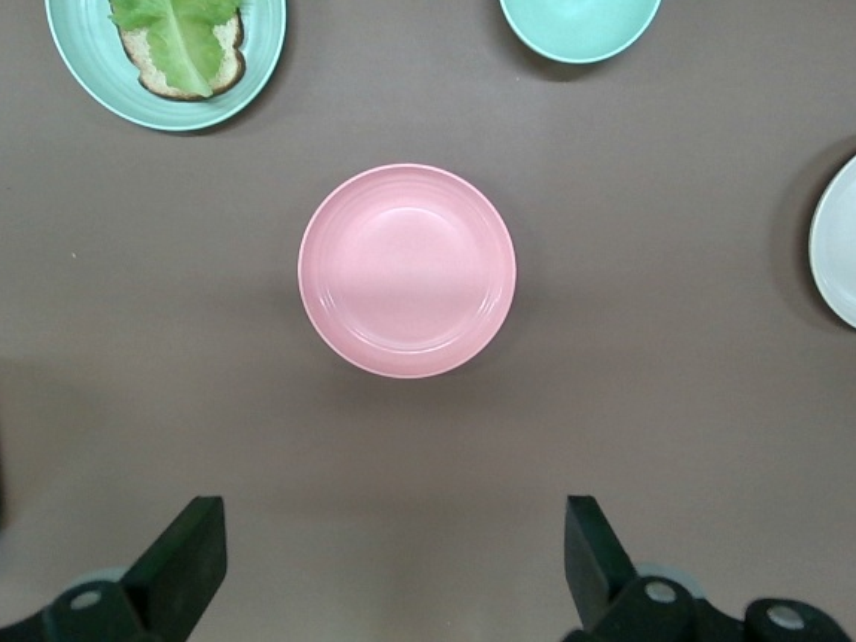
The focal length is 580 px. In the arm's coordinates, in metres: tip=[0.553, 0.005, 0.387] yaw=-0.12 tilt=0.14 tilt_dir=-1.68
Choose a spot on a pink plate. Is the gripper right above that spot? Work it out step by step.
Pink plate: at (408, 270)
Going straight down, the gripper lands at: (421, 263)
Offset right in the picture ≈ -0.012 m
Offset up in the picture ≈ -0.006 m
Picture right, in the arm's axes = (cos(yaw), sin(yaw)) = (cos(-0.12), sin(-0.12)) = (0.993, -0.120)
Picture up, in the arm's axes = (-sin(yaw), cos(yaw)) = (0.120, 0.993)
Move = offset right * picture right + offset up * picture up = -0.012 * (0.993, -0.120) + (-0.006) * (0.120, 0.993) = (-0.013, -0.005) m
Target = tip + move = (0.553, 0.005) + (-0.013, -0.005) = (0.540, 0.000) m
Length of the move = sqrt((-0.013)^2 + (-0.005)^2) = 0.014 m
Lined up (within 0.02 m)? 0.014 < 0.02, so yes
